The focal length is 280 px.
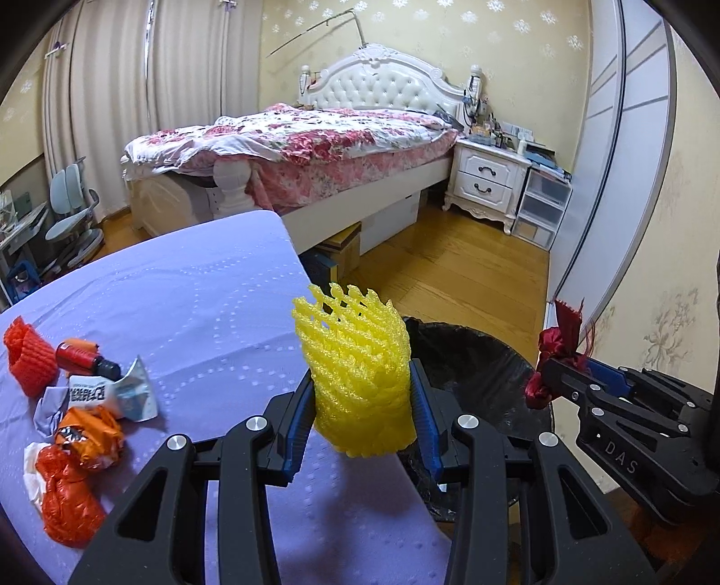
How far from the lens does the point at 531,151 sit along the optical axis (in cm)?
146.4

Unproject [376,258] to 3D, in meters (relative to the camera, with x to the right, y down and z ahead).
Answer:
(0.071, -0.221, 1.352)

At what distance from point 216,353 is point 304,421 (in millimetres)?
125

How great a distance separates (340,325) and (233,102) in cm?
337.4

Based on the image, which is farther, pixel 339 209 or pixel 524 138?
pixel 524 138

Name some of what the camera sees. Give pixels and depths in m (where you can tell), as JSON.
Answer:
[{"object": "purple table", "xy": [189, 288], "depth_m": 0.231}, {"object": "orange bag", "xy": [68, 495]}, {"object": "small bottle", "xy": [86, 360]}, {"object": "yellow foam fruit net", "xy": [356, 374]}, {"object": "bin", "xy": [477, 374], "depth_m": 0.371}, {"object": "orange foam net", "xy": [27, 360]}]

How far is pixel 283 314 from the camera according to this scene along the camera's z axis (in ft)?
0.69

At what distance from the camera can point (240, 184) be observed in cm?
56.0

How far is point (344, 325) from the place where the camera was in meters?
0.11

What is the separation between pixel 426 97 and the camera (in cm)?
174.1

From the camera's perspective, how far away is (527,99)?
1369mm

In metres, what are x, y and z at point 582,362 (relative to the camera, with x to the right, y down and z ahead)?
(0.147, 0.040, 0.137)

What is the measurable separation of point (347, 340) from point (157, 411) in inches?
5.81

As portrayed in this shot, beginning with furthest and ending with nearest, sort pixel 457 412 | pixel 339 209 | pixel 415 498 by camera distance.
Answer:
pixel 339 209 > pixel 415 498 > pixel 457 412

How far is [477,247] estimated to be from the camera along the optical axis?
1521 mm

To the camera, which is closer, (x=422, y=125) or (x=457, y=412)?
(x=457, y=412)

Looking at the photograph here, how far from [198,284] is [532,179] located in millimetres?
1941

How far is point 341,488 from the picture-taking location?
11.8cm
